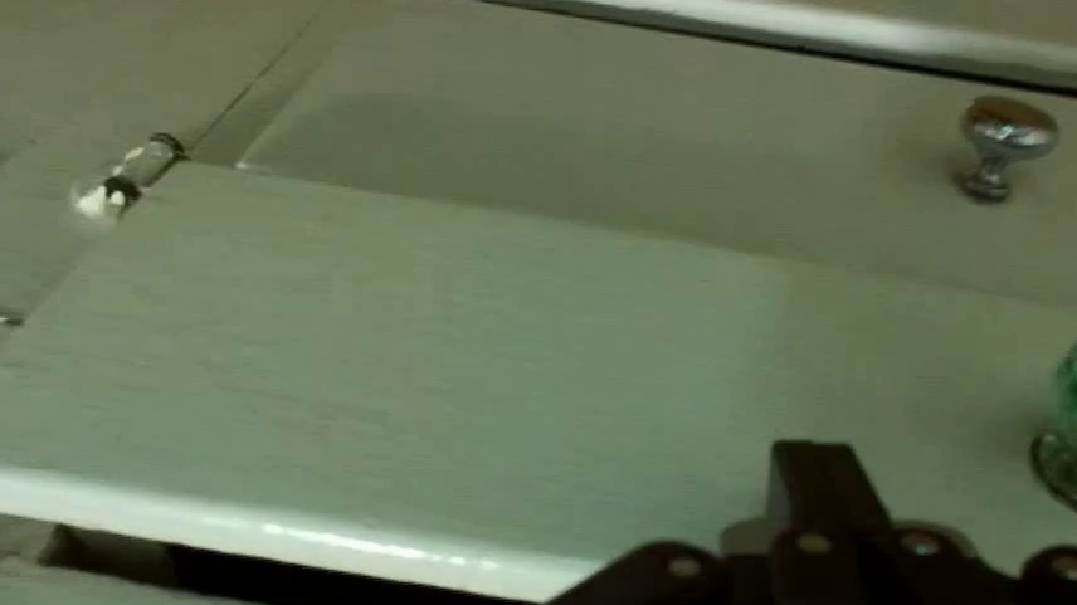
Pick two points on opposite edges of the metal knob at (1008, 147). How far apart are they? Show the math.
Real size ~ 3.1 cm
Opposite edges: (1007, 198), (1009, 99)
Size in the image = sqrt((1009 - 1007)**2 + (198 - 99)**2) = 99 px
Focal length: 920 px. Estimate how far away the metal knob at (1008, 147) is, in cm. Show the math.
Distance from the camera = focal length * real size / size in the image = 920 * 3.1 / 99 = 28.8 cm
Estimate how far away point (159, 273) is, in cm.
20.2
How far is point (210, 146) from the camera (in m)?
0.30
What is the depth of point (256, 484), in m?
0.17
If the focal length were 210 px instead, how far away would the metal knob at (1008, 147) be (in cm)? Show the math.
Distance from the camera = focal length * real size / size in the image = 210 * 3.1 / 99 = 6.6 cm
